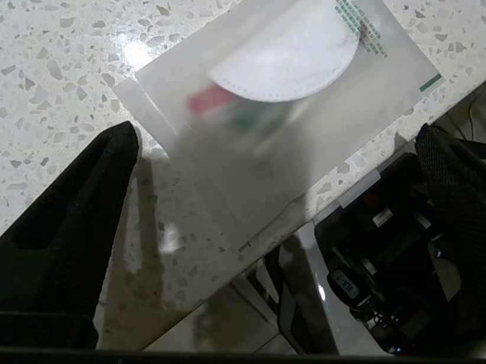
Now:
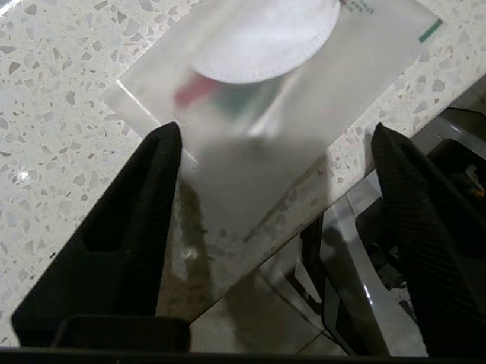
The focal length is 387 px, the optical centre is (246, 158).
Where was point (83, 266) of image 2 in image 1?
on the gripper
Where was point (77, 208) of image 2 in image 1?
out of view
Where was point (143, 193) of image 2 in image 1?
on the gripper
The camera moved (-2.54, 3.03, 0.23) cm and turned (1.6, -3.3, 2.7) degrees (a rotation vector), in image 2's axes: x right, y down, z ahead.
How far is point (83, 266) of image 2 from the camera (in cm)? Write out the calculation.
In image 1: it moves with the camera, so can't triangulate
Estimated depth: about 8.2 cm
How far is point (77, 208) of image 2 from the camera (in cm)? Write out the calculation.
In image 1: out of view, so can't triangulate
Estimated depth: about 13.1 cm
